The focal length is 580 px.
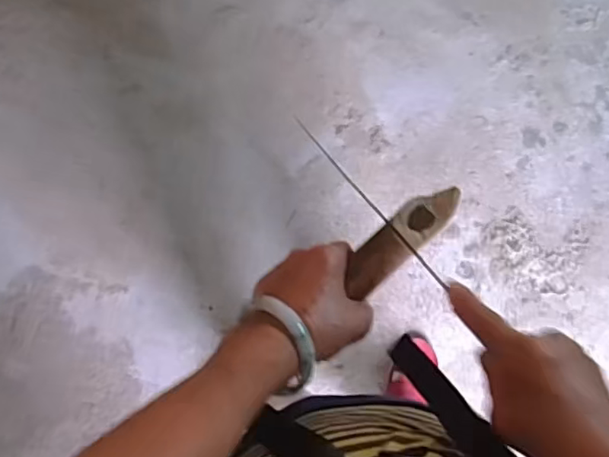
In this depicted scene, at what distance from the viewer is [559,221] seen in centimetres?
130.4

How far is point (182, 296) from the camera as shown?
1.35 metres

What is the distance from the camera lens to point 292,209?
52.26 inches

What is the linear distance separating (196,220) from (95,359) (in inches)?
14.24

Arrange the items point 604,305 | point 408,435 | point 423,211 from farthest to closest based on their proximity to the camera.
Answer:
1. point 604,305
2. point 423,211
3. point 408,435

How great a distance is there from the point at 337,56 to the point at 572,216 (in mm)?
671

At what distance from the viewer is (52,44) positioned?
132.6cm

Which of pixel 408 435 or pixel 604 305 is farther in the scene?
pixel 604 305

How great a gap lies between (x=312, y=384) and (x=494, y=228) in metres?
0.54

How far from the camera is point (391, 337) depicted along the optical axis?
1.31 m

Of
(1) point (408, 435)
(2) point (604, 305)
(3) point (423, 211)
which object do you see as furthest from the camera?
(2) point (604, 305)

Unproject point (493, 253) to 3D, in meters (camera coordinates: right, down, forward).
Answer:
(0.443, 0.055, 1.312)

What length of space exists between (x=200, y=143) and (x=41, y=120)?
1.173 feet

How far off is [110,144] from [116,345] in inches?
17.47

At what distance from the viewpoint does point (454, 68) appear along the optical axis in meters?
1.32

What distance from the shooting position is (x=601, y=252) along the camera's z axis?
1.30 meters

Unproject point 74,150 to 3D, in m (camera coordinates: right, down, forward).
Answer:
(-0.509, -0.182, 1.348)

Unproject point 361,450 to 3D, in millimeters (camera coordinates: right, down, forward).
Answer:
(37, 134, 369)

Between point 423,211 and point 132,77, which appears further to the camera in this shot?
point 132,77

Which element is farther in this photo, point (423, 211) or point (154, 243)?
point (154, 243)

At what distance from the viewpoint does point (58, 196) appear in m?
1.36

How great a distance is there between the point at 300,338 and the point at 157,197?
1.00 meters

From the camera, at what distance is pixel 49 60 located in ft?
4.37
